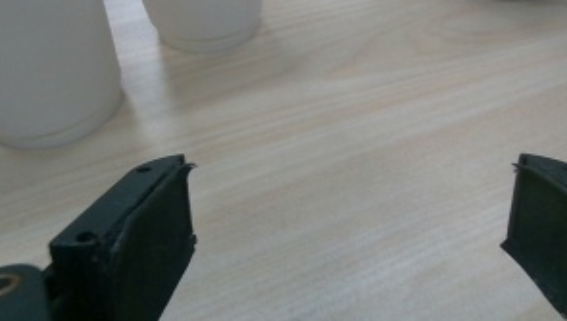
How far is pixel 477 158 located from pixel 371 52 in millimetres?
82

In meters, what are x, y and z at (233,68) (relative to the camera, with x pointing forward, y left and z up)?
(0.208, 0.025, 0.046)

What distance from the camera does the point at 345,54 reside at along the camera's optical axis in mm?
214

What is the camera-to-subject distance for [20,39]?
14.2cm

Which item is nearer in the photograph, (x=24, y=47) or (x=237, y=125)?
(x=24, y=47)

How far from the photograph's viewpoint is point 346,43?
22.1 cm

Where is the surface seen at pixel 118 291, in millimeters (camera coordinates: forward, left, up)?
(68, 26, -21)

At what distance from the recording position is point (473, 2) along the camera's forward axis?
0.817 feet

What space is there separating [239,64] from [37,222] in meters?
0.111

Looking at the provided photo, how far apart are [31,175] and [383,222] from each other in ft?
0.430

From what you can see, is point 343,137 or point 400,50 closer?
point 343,137

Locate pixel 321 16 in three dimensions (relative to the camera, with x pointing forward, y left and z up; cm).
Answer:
(23.9, -2.3, 8.4)

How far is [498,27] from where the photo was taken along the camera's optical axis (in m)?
0.230

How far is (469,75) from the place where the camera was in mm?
201

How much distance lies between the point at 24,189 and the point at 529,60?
0.781 feet

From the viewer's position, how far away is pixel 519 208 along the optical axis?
0.088 metres

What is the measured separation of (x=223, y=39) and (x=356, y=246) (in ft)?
0.429

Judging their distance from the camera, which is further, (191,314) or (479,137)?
(479,137)

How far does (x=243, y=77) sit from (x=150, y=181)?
12.7 cm

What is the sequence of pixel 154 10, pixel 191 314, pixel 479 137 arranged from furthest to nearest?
pixel 154 10 → pixel 479 137 → pixel 191 314

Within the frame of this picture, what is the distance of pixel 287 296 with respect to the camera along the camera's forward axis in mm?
129

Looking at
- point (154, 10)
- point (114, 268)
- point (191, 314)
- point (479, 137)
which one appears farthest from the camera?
point (154, 10)

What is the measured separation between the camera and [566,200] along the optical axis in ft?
0.240
